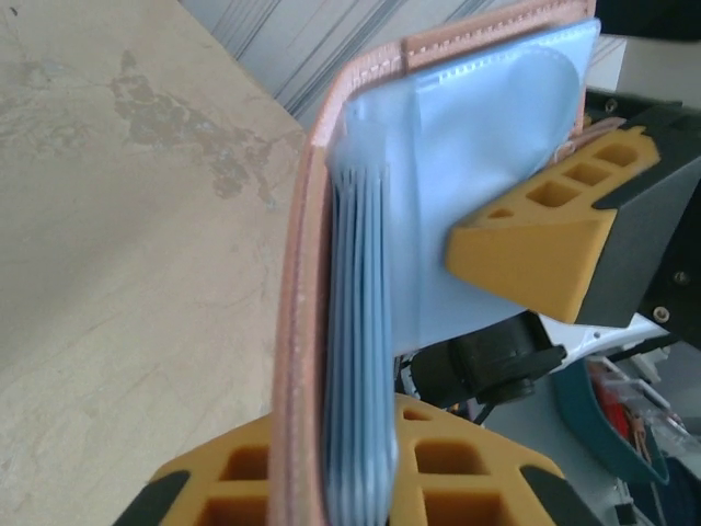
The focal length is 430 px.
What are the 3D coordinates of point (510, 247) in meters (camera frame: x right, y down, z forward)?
(0.042, -0.003, 0.109)

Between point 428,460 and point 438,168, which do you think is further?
point 438,168

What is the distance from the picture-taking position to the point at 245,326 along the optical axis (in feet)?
1.144

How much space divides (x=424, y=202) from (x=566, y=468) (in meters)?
0.679

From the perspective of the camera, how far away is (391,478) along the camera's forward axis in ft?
0.173

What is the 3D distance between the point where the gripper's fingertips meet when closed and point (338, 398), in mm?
43

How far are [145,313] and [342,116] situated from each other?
26.6cm

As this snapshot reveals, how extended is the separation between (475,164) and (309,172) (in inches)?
2.39

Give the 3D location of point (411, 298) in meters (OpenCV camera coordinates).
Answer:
(0.018, 0.011, 0.121)

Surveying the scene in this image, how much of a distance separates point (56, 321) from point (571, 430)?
729mm

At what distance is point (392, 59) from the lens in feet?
0.281

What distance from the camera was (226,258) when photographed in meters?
0.370

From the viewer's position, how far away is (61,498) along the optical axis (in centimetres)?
21.4

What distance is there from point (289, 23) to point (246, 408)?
499 mm

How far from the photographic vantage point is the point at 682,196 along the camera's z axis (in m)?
0.110

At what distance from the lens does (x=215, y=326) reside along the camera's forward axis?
0.328 meters

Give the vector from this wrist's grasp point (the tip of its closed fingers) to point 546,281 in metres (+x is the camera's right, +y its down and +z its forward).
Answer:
(0.051, -0.029, 0.016)

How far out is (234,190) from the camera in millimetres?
422

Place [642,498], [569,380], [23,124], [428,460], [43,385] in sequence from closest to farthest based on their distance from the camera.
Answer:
[428,460], [43,385], [23,124], [569,380], [642,498]

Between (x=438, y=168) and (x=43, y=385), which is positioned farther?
(x=43, y=385)

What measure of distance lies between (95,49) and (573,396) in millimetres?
773

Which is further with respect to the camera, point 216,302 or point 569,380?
point 569,380

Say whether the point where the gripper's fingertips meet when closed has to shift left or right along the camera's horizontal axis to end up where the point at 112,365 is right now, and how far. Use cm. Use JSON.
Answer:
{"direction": "left", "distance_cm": 14.6}

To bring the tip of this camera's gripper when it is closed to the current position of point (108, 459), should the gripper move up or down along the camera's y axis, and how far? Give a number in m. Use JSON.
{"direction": "down", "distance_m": 0.077}

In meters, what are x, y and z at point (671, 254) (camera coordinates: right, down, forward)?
(0.105, -0.002, 0.136)

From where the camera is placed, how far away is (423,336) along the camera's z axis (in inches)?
5.11

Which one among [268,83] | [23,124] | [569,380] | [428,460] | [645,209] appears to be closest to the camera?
[428,460]
